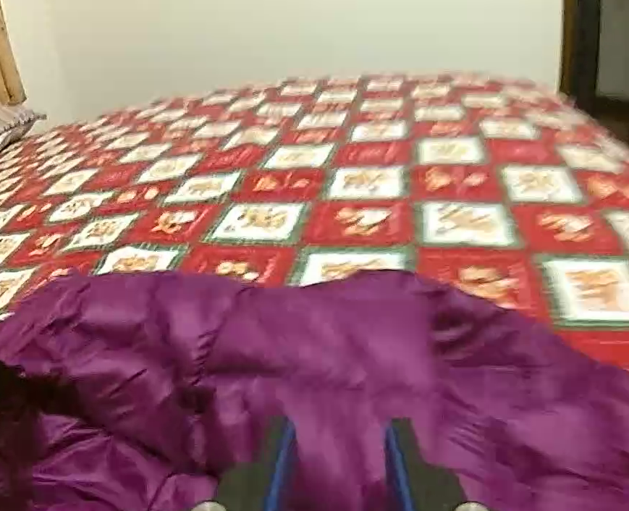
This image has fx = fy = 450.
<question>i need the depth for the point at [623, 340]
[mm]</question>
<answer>238 mm</answer>
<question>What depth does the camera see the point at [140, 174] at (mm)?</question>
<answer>616 mm</answer>
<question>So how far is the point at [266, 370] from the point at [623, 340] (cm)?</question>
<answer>23.0 cm</answer>
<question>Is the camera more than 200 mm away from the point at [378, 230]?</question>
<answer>yes</answer>
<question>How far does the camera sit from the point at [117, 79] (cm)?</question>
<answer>190.1 cm</answer>
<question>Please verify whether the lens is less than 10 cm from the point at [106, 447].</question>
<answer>no</answer>
